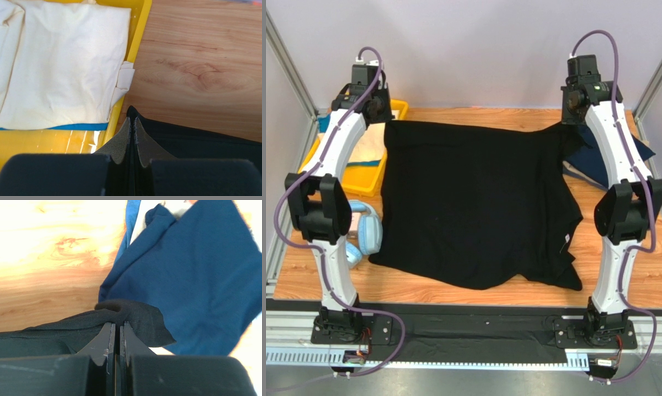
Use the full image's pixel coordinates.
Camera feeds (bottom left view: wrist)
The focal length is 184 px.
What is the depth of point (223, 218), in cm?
25.6
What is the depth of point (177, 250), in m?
0.264
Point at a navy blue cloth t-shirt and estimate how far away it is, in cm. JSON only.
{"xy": [204, 276], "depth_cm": 27.0}
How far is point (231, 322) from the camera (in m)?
0.279
